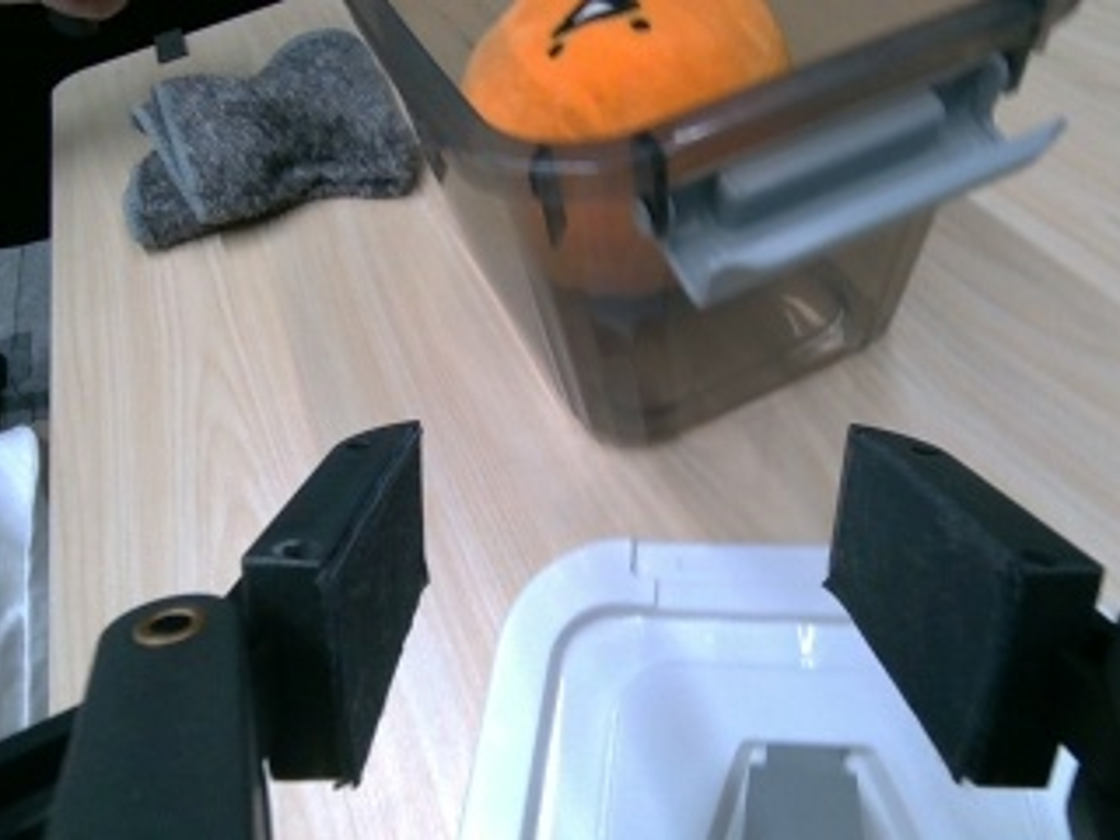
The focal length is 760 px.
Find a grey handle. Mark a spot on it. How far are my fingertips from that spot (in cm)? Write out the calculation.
Where the fingertips would meet: pixel (616, 464), depth ≈ 11.2 cm
Grey handle: pixel (915, 148), depth ≈ 17.3 cm
Forward = object depth - fingertip depth = 17.3 - 11.2 = 6.1 cm
Right of the fingertips ≈ 7.3 cm
Down from the fingertips ≈ -6.9 cm
Distance = sqrt(forward^2 + right^2 + down^2) = sqrt(6.1^2 + 7.3^2 + (-6.9)^2) = 11.8 cm
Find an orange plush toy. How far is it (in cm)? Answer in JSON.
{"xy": [589, 68], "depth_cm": 22.9}
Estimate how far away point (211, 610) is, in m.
0.067
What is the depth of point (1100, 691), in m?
0.064
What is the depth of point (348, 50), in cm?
43.2
